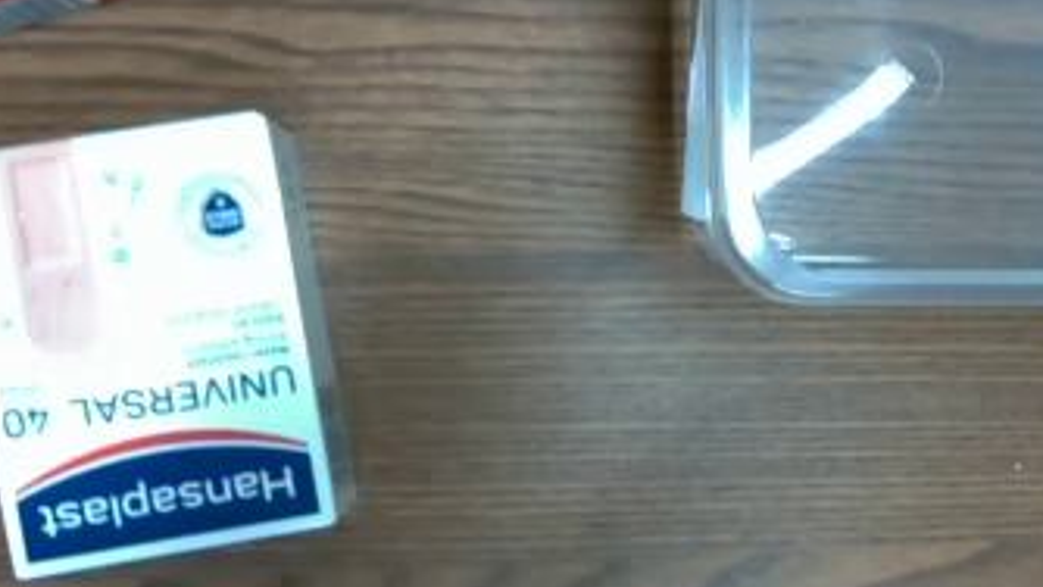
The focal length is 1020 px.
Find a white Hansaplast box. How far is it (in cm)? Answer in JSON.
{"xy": [126, 229], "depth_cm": 25.1}
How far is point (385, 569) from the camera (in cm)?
29.5
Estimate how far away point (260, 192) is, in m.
0.25
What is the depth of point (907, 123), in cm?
30.4
